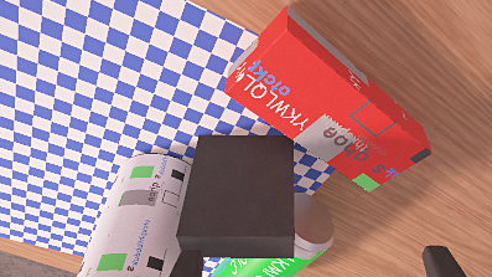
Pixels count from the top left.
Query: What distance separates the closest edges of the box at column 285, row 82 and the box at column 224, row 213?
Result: 1.3 cm.
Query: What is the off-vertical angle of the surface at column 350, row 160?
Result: 90 degrees.
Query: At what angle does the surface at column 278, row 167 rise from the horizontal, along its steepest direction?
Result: 90 degrees.
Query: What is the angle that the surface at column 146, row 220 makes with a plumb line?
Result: 0 degrees.
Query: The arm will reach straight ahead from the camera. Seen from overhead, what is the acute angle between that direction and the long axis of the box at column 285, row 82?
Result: 57 degrees.
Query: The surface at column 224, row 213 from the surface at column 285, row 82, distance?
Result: 8.1 cm.
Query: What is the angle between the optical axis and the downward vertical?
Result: 43 degrees.
